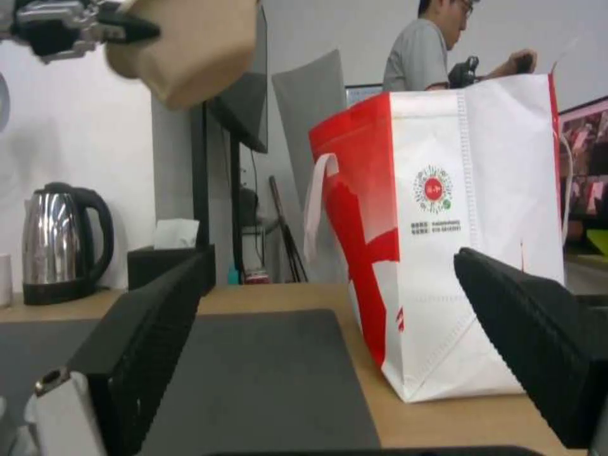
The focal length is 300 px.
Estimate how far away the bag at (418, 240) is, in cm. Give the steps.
Real size ≈ 33.0 cm
Edge pixels: (305, 247), (560, 233)
Apparent size = √((560 − 305)² + (247 − 233)²) = 255 px
Distance from the camera = focal length × real size ÷ apparent size = 300 × 33.0 ÷ 255 = 38.8 cm
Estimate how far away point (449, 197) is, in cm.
37.1
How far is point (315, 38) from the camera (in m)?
2.800
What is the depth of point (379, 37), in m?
2.778
